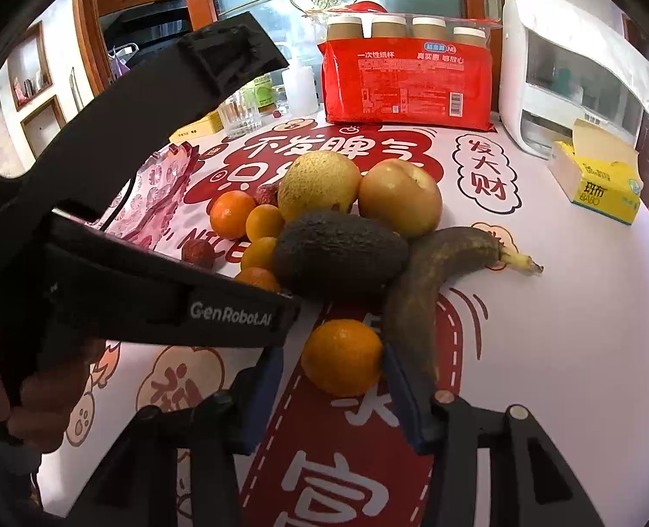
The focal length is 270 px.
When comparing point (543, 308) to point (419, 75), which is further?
point (419, 75)

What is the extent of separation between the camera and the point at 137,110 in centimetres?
4.4

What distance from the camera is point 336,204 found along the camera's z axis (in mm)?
177

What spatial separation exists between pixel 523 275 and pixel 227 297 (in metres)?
0.207

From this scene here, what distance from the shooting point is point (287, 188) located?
0.597ft

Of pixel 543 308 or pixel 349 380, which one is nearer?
pixel 349 380

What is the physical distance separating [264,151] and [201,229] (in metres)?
0.185

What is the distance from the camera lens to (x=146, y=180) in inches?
12.17

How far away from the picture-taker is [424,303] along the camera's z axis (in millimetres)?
137

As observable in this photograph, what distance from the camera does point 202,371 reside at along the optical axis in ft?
0.505

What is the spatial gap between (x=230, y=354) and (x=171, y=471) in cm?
11.7

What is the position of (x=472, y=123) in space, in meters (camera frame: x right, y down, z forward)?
(0.244, -0.241, 0.345)

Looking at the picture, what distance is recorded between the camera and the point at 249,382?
79 mm

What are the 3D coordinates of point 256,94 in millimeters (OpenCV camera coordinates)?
(-156, -386, 494)

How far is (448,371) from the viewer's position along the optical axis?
13.2 cm

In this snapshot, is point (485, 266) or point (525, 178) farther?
point (525, 178)

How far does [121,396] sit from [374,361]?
198 mm
